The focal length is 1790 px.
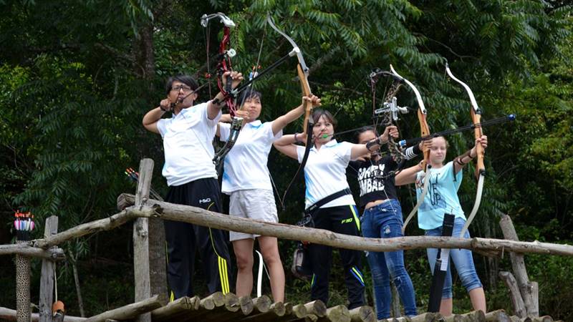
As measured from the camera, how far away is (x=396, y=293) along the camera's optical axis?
17.7 metres

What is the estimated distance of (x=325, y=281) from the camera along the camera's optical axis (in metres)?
11.7

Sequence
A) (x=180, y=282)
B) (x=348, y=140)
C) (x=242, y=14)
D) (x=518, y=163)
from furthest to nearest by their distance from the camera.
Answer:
(x=518, y=163), (x=348, y=140), (x=242, y=14), (x=180, y=282)

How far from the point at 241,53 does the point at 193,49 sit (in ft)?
15.4

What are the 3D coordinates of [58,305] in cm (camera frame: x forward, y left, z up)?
(1218, 156, -98)

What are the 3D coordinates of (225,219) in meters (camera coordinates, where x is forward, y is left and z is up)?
(9.71, 0.33, -0.32)

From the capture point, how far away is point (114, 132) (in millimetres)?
19057

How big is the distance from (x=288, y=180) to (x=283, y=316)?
9.98 m

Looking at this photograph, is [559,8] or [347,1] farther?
[559,8]

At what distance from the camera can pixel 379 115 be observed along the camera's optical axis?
12388 millimetres

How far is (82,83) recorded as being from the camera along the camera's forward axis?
19.6 meters

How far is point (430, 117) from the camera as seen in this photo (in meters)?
18.1

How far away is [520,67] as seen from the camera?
19896 mm

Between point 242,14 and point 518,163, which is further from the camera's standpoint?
point 518,163

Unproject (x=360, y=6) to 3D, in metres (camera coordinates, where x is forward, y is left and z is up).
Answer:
(17.21, -0.71, 1.49)

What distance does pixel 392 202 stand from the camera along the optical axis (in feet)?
38.6

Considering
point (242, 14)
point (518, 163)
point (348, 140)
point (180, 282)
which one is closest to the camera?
point (180, 282)

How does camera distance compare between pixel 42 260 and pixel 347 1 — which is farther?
pixel 347 1

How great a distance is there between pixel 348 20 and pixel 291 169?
3.28 metres

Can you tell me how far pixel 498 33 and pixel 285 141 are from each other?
7601mm

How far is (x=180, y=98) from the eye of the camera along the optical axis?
10926 mm

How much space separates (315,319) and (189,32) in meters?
11.2

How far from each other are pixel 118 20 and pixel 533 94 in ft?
21.9
